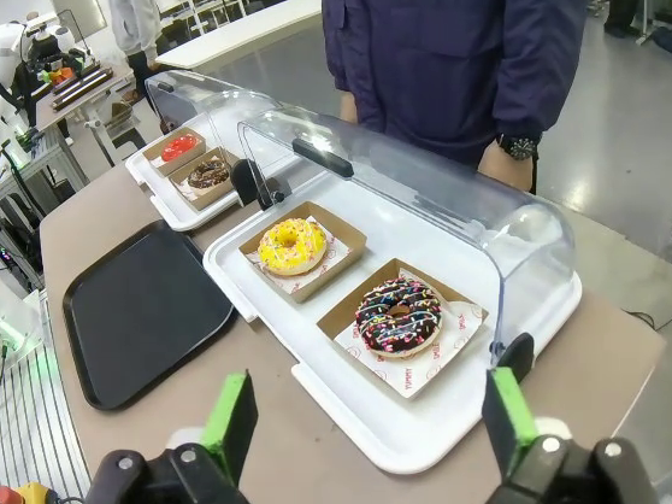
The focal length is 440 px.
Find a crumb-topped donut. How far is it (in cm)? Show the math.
Position in the image: (398, 315)
Opposite edges: (363, 337), (436, 297)
Size in pixels = √((436 - 363)² + (337 - 297)²) = 83 px
Physical size ≈ 8.8 cm
Distance from the camera = focal length · physical size / size in pixels = 440 · 8.8 / 83 = 46.7 cm
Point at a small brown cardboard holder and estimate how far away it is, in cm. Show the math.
Position in the image: (353, 239)
Opposite edges: (266, 278), (340, 220)
Size in pixels = √((340 - 266)² + (278 - 220)²) = 94 px
Physical size ≈ 12.7 cm
Distance from the camera = focal length · physical size / size in pixels = 440 · 12.7 / 94 = 59.4 cm
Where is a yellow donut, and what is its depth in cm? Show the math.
Position in the image: (292, 248)
Opposite edges: (260, 258), (324, 236)
Size in pixels = √((324 - 260)² + (258 - 236)²) = 68 px
Physical size ≈ 8.8 cm
Distance from the camera = focal length · physical size / size in pixels = 440 · 8.8 / 68 = 56.9 cm
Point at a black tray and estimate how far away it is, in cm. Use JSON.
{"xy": [143, 309], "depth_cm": 62.0}
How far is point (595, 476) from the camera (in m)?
0.079
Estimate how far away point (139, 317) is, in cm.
61.0
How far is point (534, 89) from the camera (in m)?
0.500
